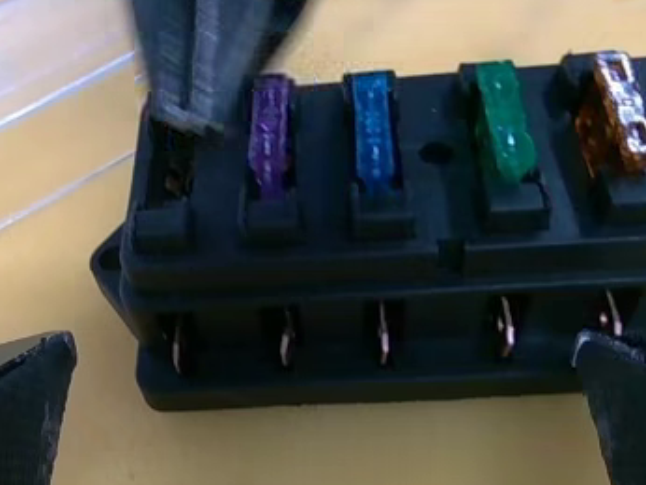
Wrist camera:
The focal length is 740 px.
A string stretched from the spot at (361, 247) to the spot at (534, 299) would measure 0.026 m.
From the spot at (572, 181) to the spot at (185, 325) it is 0.059 m.
The distance from the camera to the spot at (572, 181) is 0.108 m.
Relative to the camera, the spot at (501, 114) sits at a depth of 0.105 m.
The camera is separated from the spot at (310, 172) by 0.111 m.
The distance between the camera and the spot at (185, 325) comes out to 0.108 m.
The spot at (534, 299) is at a depth of 0.107 m.
